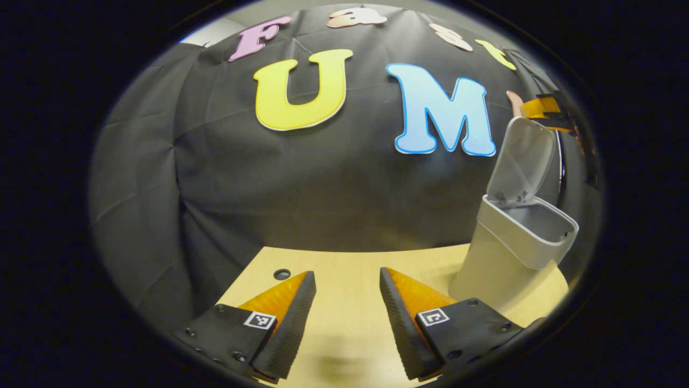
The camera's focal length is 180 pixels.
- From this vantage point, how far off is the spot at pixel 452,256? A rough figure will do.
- 20 in
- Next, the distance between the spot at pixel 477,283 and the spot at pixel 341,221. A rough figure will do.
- 17 in
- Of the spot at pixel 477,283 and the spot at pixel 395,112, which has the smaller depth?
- the spot at pixel 477,283
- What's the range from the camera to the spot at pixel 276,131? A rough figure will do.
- 18 in
